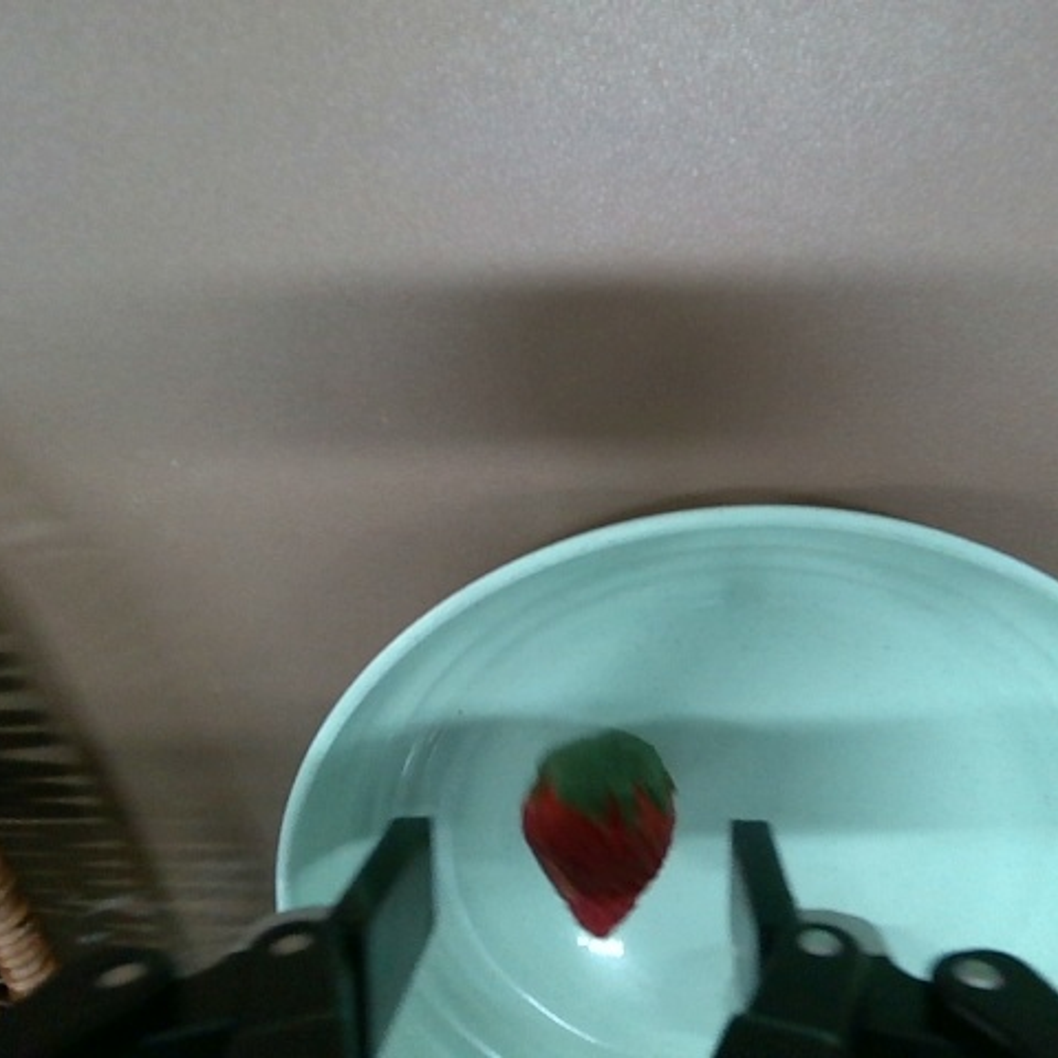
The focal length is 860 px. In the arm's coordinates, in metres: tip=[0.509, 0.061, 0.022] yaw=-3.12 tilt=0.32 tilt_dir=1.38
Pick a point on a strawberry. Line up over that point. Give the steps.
Strawberry: pixel (598, 805)
Going straight down, the gripper lands at: (586, 816)
Offset right in the picture ≈ 0.003 m
Offset up in the picture ≈ 0.001 m
Picture right, in the arm's axes = (cos(yaw), sin(yaw)) = (cos(-3.12), sin(-3.12)) = (-1.000, -0.022)
Picture up, in the arm's axes = (-sin(yaw), cos(yaw)) = (0.022, -1.000)
Move = offset right * picture right + offset up * picture up = 0.003 * (-1.000, -0.022) + 0.001 * (0.022, -1.000) = (-0.003, -0.001) m
Target = tip + move = (0.509, 0.061) + (-0.003, -0.001) = (0.506, 0.060) m
Length of the move = sqrt((-0.003)^2 + (-0.001)^2) = 0.003 m
Lined up before the move (within 0.02 m)? 0.003 < 0.02, so yes
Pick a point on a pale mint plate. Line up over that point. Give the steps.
Pale mint plate: pixel (975, 770)
Going straight down, the gripper lands at: (586, 816)
Offset right in the picture ≈ 0.082 m
Offset up in the picture ≈ 0.003 m
Picture right, in the arm's axes = (cos(yaw), sin(yaw)) = (cos(-3.12), sin(-3.12)) = (-1.000, -0.022)
Picture up, in the arm's axes = (-sin(yaw), cos(yaw)) = (0.022, -1.000)
Move = offset right * picture right + offset up * picture up = 0.082 * (-1.000, -0.022) + 0.003 * (0.022, -1.000) = (-0.082, -0.005) m
Target = tip + move = (0.509, 0.061) + (-0.082, -0.005) = (0.427, 0.056) m
Length of the move = sqrt((-0.082)^2 + (-0.005)^2) = 0.082 m
Lined up before the move (within 0.02 m)? 0.082 >= 0.02, so no
